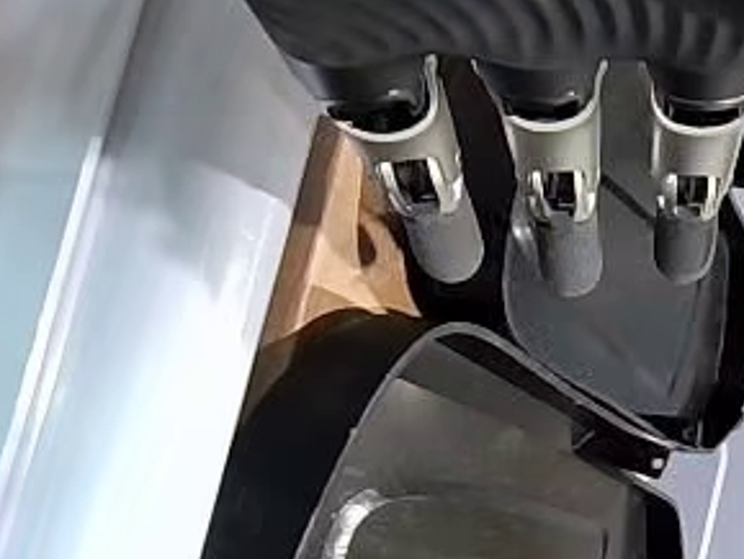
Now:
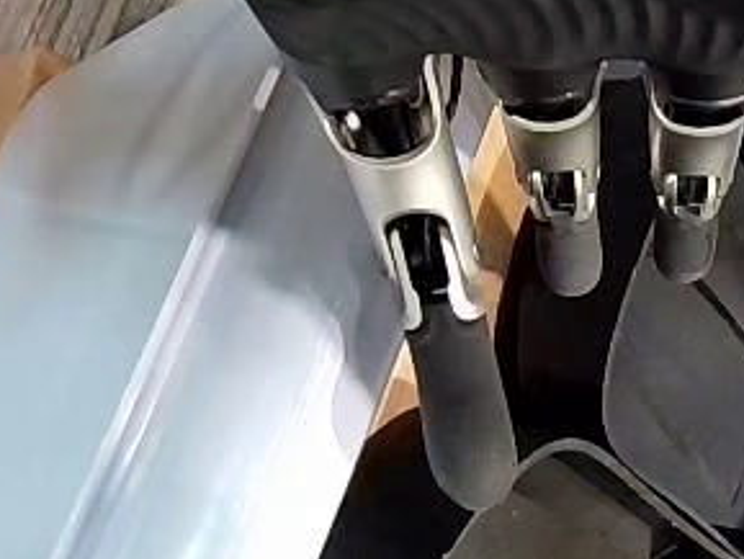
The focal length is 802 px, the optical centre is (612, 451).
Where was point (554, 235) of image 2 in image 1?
on the gripper
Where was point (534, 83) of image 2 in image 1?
on the gripper
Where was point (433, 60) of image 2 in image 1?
on the gripper
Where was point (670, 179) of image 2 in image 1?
on the gripper
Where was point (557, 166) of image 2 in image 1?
on the gripper
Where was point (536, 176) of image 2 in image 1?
on the gripper
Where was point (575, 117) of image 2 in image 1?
on the gripper
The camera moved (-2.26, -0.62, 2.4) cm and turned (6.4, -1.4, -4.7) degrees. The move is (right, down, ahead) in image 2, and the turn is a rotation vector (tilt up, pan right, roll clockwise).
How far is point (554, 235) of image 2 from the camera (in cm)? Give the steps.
Match in image 1: it moves with the camera, so can't triangulate
Estimated depth ≈ 17.4 cm
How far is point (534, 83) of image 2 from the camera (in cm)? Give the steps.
Match in image 1: it moves with the camera, so can't triangulate
Estimated depth ≈ 12.8 cm
